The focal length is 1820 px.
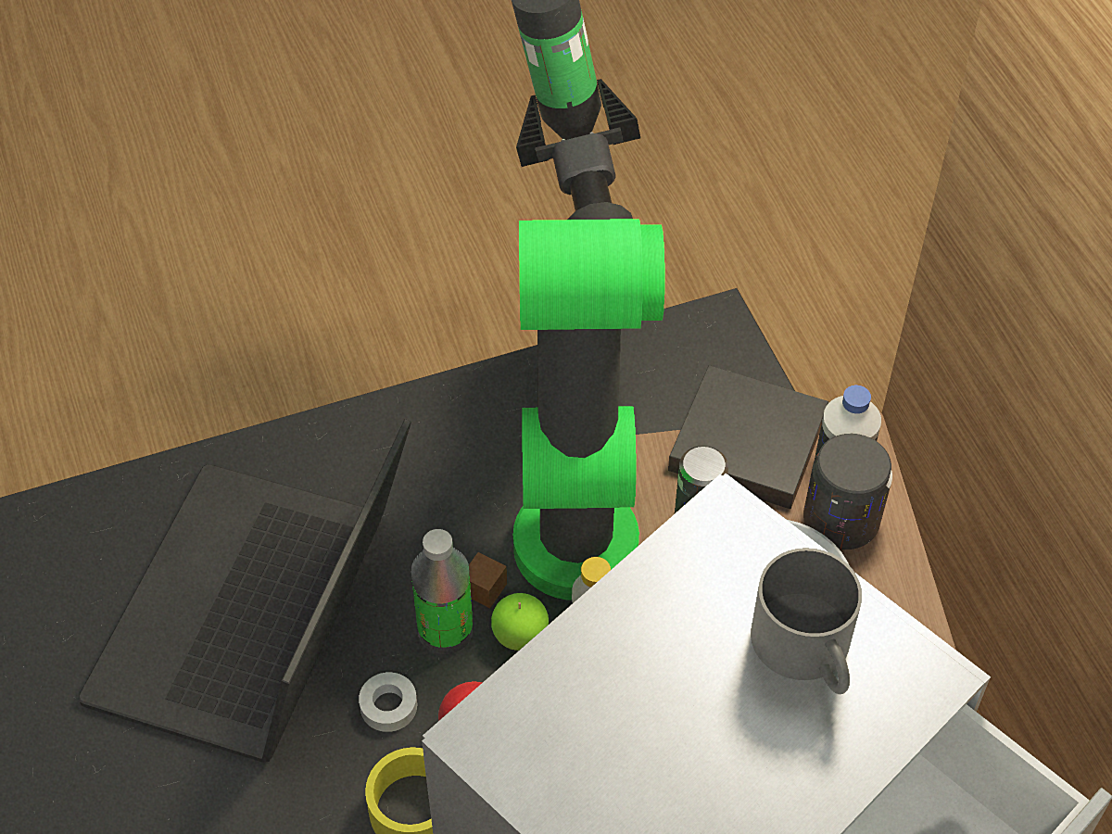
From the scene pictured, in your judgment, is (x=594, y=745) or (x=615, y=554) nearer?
(x=594, y=745)

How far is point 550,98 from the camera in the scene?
2.171 m

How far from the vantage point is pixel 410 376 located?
10.444ft

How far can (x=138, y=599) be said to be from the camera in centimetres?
199.9

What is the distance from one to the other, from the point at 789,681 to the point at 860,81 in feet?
7.461

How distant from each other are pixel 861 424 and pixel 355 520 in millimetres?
577

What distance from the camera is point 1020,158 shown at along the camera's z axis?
2.071 metres

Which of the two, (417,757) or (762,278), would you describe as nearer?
(417,757)

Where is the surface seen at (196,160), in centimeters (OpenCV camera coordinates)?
(-68.8, -49.1, 349.6)

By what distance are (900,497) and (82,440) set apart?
156.5 centimetres

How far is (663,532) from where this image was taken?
1678mm

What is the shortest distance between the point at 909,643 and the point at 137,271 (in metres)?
2.079

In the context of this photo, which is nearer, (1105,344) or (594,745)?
(594,745)

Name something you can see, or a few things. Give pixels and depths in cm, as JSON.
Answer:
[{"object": "mug", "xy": [807, 606], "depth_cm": 162.6}]

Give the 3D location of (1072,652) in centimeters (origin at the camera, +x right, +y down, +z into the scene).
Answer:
(65.1, 29.7, 229.7)

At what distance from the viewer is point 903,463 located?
8.692 feet

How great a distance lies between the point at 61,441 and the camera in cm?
309.7

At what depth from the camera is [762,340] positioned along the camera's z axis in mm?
2236
